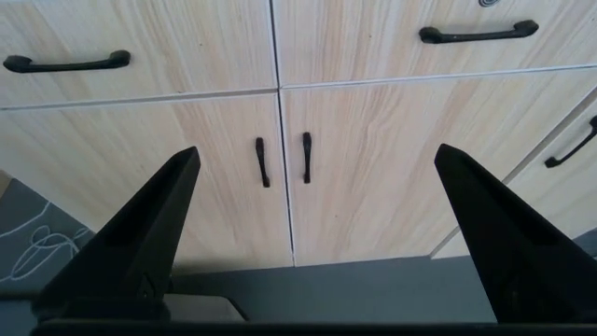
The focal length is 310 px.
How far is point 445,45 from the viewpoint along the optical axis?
1.036 feet

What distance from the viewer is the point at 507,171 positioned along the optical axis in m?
0.615

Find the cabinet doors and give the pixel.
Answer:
(279, 187)
